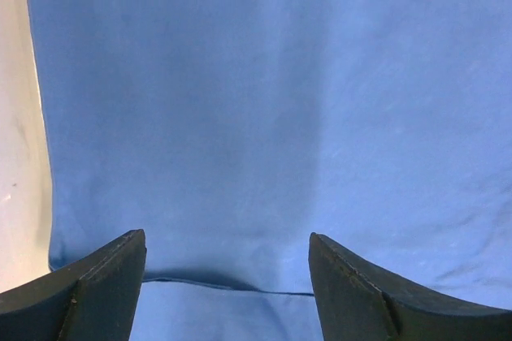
Input: Is the blue cloth at (261, 122) inside 5.5 cm of the manipulator's finger tips?
[a] No
[b] Yes
Output: a
